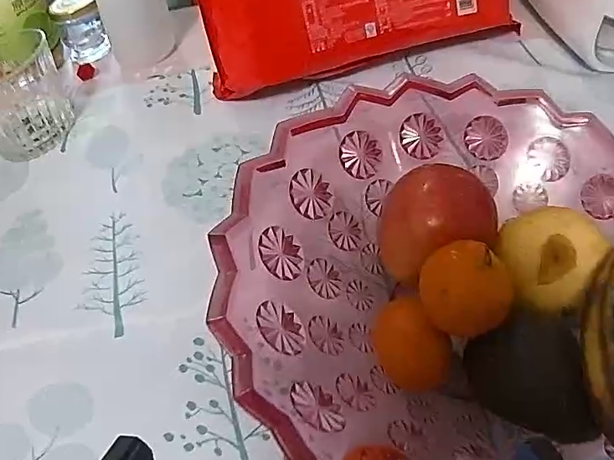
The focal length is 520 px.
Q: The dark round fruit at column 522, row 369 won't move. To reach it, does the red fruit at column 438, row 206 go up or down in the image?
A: down
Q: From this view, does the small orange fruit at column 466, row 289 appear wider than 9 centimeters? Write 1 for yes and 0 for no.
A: 0
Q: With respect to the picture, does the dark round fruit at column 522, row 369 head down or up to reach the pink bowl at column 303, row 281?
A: up
